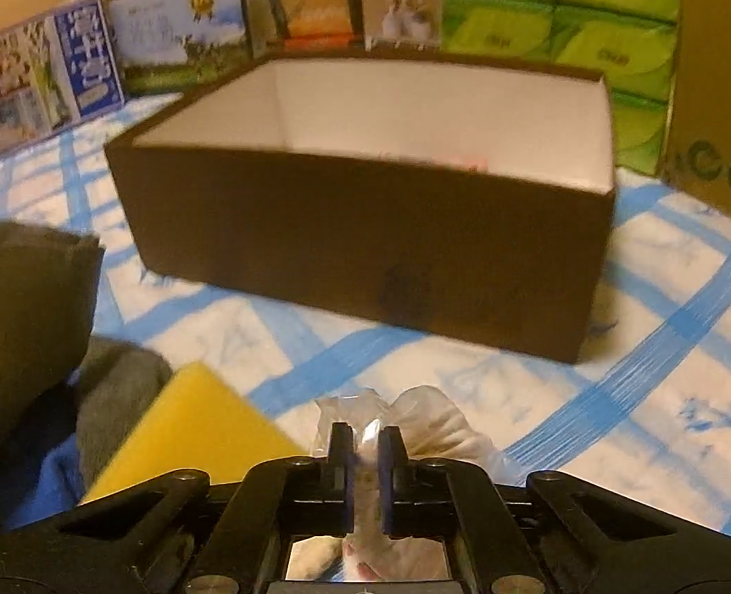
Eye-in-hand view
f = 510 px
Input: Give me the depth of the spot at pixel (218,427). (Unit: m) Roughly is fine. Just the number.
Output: 0.21
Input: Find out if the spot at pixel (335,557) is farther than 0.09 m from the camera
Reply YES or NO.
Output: YES.
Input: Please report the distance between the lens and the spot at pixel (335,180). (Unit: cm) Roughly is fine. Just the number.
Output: 28
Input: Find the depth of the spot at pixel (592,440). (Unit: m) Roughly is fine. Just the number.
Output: 0.26
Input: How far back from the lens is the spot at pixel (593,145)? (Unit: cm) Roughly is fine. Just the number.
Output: 43
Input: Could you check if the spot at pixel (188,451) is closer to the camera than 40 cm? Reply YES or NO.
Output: YES.
